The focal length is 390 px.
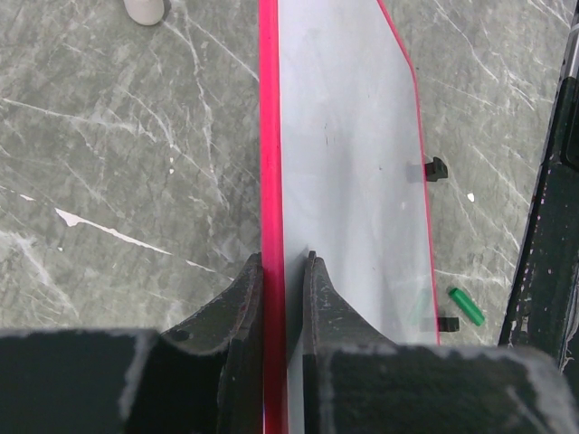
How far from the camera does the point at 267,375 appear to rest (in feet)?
0.377

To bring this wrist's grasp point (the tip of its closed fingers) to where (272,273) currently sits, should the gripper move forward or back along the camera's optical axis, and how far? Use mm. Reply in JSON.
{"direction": "back", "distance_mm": 23}

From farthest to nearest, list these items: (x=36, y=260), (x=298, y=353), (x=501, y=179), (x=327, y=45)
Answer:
(x=501, y=179)
(x=36, y=260)
(x=327, y=45)
(x=298, y=353)

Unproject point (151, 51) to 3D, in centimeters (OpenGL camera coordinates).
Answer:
(-13.0, 15.6, -37.3)

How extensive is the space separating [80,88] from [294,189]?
303 millimetres

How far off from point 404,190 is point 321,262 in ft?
0.597

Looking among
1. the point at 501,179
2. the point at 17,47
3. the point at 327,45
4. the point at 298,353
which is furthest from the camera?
the point at 501,179

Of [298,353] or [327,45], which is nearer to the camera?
[298,353]

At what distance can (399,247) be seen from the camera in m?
0.266

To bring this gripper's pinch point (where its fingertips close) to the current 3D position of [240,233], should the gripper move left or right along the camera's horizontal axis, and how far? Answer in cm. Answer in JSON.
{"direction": "left", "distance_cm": 4.5}

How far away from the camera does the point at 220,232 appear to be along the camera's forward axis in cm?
35.4

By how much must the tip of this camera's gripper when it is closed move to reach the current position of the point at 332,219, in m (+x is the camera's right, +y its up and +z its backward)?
(0.018, 0.017, -0.021)

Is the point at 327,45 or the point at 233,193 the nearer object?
the point at 327,45

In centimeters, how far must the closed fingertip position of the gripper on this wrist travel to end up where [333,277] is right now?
2.5

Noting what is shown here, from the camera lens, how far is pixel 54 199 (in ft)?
1.094

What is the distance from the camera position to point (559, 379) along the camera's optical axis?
3.2 centimetres

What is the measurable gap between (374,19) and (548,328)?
355 mm

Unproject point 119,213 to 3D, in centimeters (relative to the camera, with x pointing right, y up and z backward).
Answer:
(-14.5, 0.3, -34.1)

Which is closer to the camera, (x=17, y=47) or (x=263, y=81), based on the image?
(x=263, y=81)

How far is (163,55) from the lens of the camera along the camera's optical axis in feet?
1.229

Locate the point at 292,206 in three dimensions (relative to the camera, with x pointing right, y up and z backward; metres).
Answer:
(0.001, 0.004, -0.140)

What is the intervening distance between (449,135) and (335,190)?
0.970 ft

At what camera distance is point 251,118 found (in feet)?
1.244

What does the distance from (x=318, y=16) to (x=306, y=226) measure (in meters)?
0.103

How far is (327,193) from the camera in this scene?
17.0 cm

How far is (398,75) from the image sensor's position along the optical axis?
0.319m

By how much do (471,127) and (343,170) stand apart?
30.5cm
